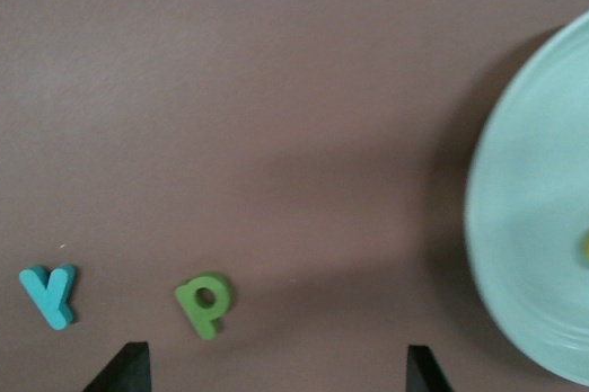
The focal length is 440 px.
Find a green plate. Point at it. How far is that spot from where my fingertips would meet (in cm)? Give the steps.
Where the fingertips would meet: at (282, 355), depth ≈ 16.4 cm
Green plate: at (556, 150), depth ≈ 21.7 cm
Ahead = object depth − fingertip depth = 21.7 − 16.4 = 5.3 cm
Right of the fingertips ≈ 13.4 cm
Down from the fingertips ≈ -8.3 cm
Total distance = √(ahead² + right² + down²) = √(5.3² + 13.4² + (-8.3)²) = 16.6 cm
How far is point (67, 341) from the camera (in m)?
0.230
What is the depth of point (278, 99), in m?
0.211
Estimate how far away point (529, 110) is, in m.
0.211
